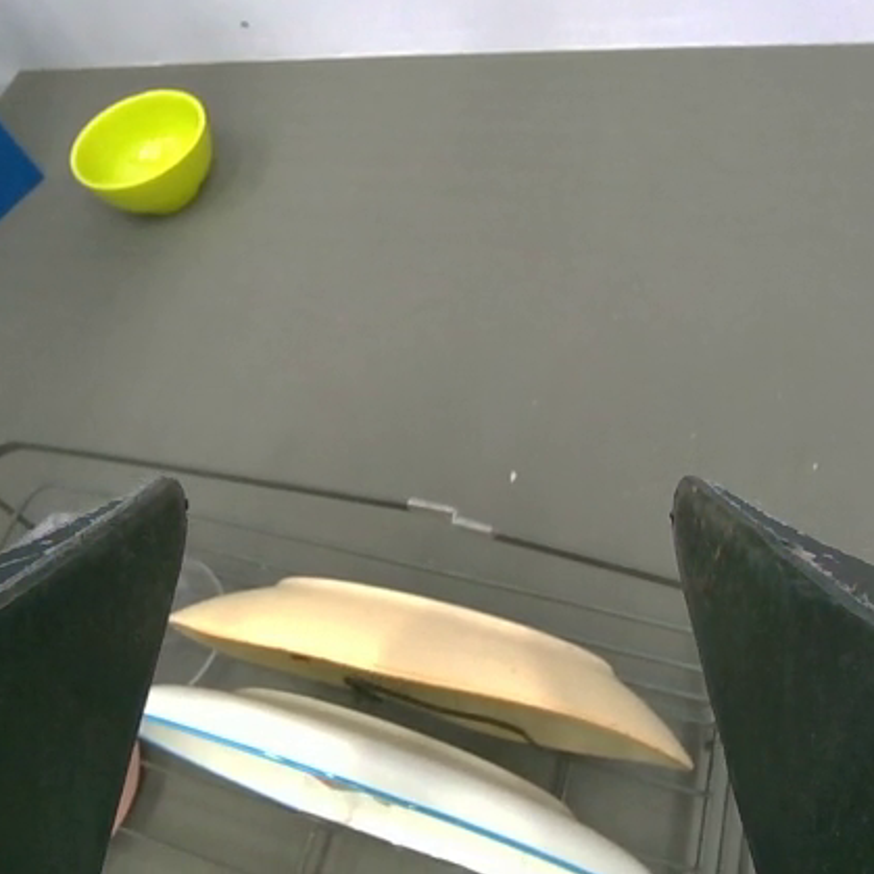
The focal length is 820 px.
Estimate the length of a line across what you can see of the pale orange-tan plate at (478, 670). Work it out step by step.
True size ≈ 15.7 cm
Opposite edges: (224, 594), (665, 726)
Size in the image = √((665 − 224)² + (726 − 594)²) = 460 px
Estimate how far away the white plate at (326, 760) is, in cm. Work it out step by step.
True size ≈ 3.0 cm
Opposite edges: (381, 836), (418, 734)
Size in the image = √((418 − 381)² + (836 − 734)²) = 109 px
Depth = focal length × true size ÷ size in the image = 820 × 3.0 ÷ 109 = 22.6 cm
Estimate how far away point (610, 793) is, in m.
0.382
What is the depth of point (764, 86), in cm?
62.2
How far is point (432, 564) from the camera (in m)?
0.462
